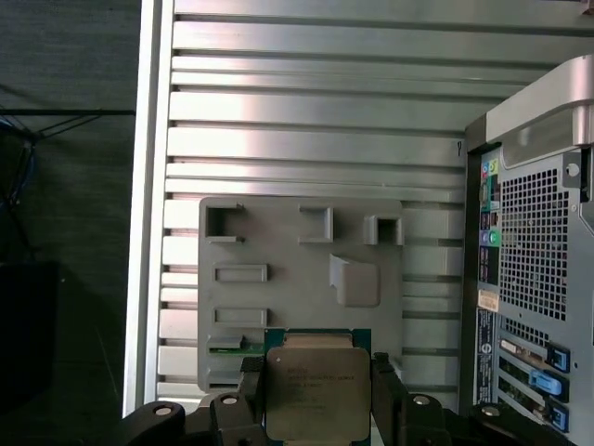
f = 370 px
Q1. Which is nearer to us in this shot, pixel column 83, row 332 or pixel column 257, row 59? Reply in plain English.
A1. I'd say pixel column 257, row 59.

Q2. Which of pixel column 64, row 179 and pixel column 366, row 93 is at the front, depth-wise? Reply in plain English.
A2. The nearer one is pixel column 366, row 93.

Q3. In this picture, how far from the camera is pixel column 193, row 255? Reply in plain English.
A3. It's roughly 403 mm from the lens.

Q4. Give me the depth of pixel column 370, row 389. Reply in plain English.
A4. 150 mm from the camera.

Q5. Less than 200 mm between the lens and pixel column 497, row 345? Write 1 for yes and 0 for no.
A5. 0

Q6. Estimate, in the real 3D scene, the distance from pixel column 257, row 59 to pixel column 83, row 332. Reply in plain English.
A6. About 1212 mm, straight-line.

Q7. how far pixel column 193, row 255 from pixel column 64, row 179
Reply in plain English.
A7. Around 1137 mm, point to point.

